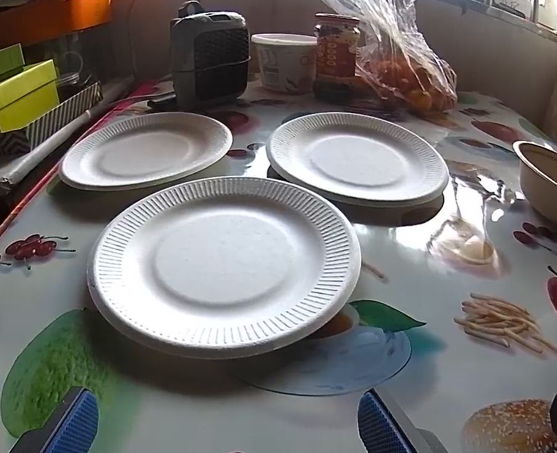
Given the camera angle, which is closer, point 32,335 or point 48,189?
point 32,335

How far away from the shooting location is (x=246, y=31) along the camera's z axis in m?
0.476

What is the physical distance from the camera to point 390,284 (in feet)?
0.759

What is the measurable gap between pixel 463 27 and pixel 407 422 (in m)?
0.861

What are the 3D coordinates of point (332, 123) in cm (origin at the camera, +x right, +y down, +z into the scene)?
(6.1, -11.5, 40.9)

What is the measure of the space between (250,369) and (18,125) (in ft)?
1.640

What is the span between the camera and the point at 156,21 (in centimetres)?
69.5

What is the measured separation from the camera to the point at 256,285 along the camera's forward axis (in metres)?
0.225

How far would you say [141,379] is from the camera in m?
0.168

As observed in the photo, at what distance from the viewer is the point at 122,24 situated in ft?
2.253

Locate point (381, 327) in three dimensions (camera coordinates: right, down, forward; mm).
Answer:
(59, 55, 202)

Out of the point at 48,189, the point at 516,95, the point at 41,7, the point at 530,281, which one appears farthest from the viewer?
the point at 516,95

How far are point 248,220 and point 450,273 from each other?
150 millimetres

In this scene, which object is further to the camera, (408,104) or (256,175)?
(408,104)

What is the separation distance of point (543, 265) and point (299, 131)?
0.269 meters

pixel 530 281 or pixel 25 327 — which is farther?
pixel 530 281

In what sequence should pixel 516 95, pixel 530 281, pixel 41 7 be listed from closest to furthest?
pixel 530 281, pixel 41 7, pixel 516 95

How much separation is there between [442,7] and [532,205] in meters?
0.571

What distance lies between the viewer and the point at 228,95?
507 mm

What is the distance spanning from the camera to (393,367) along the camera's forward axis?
18.1cm

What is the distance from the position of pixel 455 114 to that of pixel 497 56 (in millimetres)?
324

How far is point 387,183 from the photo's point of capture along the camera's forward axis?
334mm

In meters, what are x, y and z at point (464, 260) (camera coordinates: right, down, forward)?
(0.139, 0.020, 0.256)
